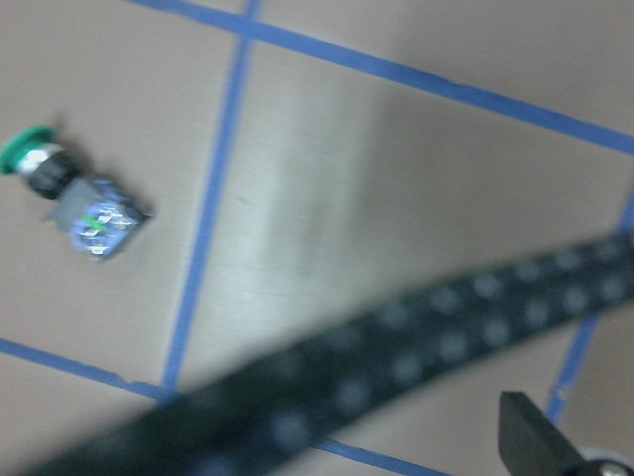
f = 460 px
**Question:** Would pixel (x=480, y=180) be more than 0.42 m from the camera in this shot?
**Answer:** nope

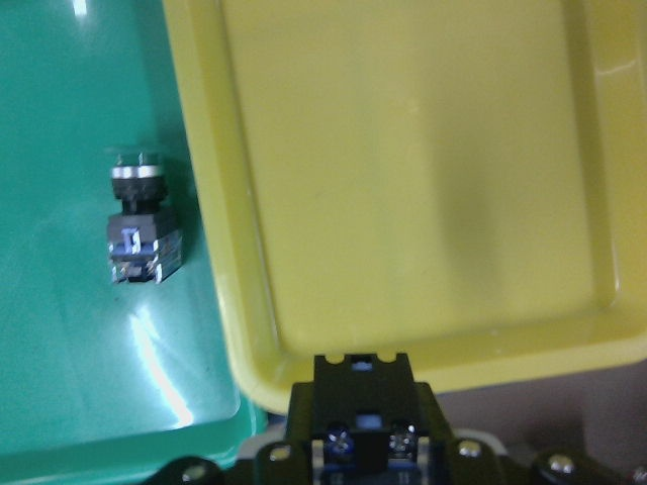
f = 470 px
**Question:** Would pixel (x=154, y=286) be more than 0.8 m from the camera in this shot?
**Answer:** nope

